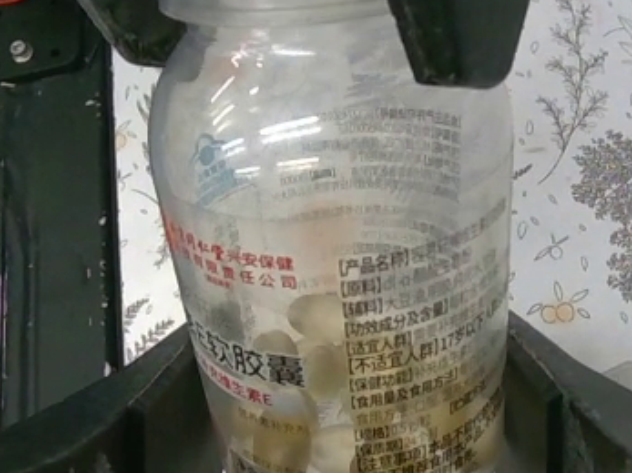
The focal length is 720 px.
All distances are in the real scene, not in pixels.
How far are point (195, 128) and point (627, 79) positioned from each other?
36.1cm

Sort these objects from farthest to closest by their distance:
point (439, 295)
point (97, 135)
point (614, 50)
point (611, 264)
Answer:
point (97, 135)
point (614, 50)
point (611, 264)
point (439, 295)

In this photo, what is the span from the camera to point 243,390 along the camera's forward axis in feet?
0.318

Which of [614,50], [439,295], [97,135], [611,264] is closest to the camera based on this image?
[439,295]

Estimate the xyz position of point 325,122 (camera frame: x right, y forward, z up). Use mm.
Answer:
(1, 80, 13)

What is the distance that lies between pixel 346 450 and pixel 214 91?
0.051 meters

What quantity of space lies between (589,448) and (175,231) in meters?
0.057

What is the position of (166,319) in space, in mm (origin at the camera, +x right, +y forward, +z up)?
(-80, 391, -45)

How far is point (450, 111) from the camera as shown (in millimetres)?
82

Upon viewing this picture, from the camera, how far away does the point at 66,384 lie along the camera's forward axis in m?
0.389

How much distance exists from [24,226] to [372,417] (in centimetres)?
37.5

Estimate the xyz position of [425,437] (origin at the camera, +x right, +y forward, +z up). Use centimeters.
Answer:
(1.5, 10.0, -2.8)

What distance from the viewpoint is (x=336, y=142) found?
0.081m

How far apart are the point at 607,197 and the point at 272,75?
32.6 centimetres

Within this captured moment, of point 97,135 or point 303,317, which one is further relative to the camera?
point 97,135

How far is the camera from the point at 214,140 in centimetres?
8.4

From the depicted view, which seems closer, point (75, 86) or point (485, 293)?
point (485, 293)

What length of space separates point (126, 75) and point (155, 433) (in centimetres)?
38.8

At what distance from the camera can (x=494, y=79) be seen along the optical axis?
7.1 centimetres

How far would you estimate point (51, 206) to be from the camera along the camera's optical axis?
42.5 centimetres

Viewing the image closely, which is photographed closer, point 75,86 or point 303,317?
point 303,317

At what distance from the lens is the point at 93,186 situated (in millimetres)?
425

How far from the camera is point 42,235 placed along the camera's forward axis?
0.420m
